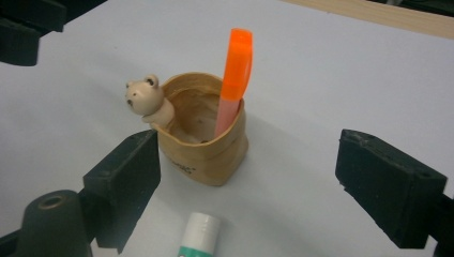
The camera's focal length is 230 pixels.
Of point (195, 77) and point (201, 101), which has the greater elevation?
point (195, 77)

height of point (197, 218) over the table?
approx. 0.024 meters

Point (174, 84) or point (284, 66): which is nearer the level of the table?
point (284, 66)

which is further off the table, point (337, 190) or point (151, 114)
point (151, 114)

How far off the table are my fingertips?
approx. 0.111 meters

